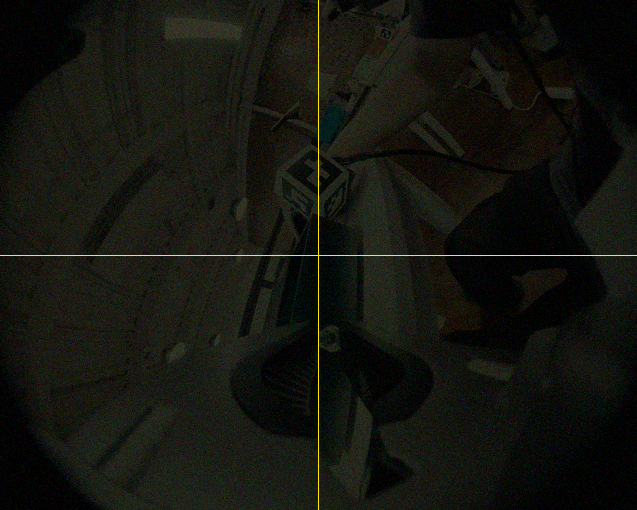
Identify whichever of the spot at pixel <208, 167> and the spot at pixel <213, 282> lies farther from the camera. The spot at pixel <213, 282>.
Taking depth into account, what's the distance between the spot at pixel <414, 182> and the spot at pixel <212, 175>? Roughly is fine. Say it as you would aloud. Three hundred sixty-seven centimetres.
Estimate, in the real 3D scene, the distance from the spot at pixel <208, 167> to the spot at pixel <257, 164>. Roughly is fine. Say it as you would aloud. One hundred eight centimetres.
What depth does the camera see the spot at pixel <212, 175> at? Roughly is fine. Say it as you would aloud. Two hundred fifty-four centimetres.
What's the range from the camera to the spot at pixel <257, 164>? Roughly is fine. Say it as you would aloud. Three hundred one centimetres.
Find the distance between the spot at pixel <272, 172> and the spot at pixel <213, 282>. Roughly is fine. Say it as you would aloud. Three hundred eleven centimetres.
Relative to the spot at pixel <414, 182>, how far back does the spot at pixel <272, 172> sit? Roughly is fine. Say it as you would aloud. Two hundred eighty-nine centimetres.
